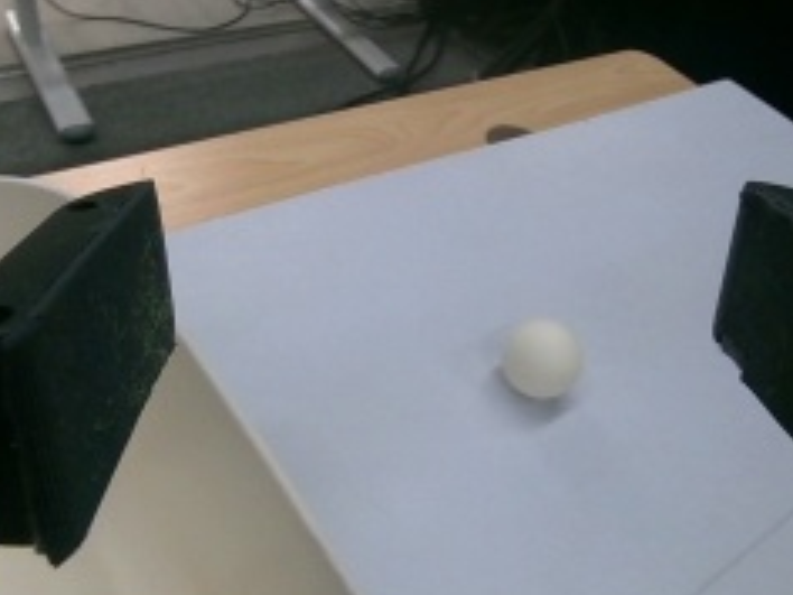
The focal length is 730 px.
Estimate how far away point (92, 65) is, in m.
1.730
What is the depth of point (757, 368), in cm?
9.9
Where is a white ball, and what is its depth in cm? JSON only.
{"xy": [539, 351], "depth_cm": 35.1}
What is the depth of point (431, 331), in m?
0.393
